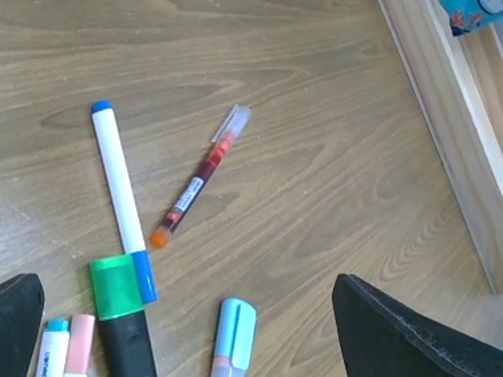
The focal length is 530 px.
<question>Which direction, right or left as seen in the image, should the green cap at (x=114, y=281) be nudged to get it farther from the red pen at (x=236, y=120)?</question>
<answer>left</answer>
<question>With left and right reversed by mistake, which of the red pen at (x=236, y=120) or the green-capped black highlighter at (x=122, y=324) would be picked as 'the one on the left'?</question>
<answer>the red pen</answer>
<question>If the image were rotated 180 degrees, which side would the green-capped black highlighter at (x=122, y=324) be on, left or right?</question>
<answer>right</answer>
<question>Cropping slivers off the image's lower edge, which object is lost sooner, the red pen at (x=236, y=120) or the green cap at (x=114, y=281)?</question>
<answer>the green cap</answer>
